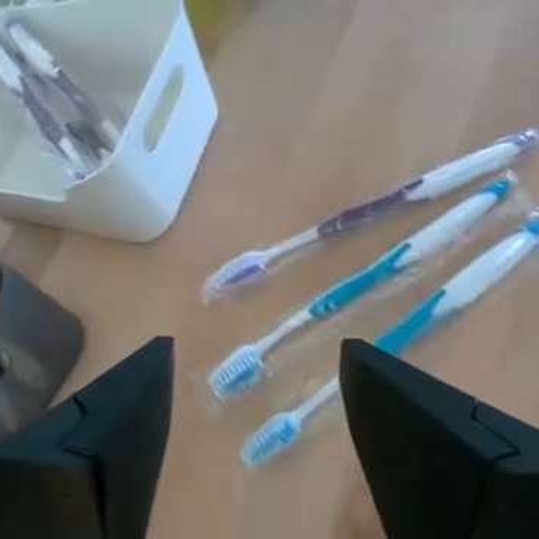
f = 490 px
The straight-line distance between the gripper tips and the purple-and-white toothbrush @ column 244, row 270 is 17.1 centimeters.
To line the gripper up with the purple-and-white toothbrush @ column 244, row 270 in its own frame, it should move 0.9 centimeters right and 3.7 centimeters down.
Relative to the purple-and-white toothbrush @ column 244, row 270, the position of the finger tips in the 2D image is lower.
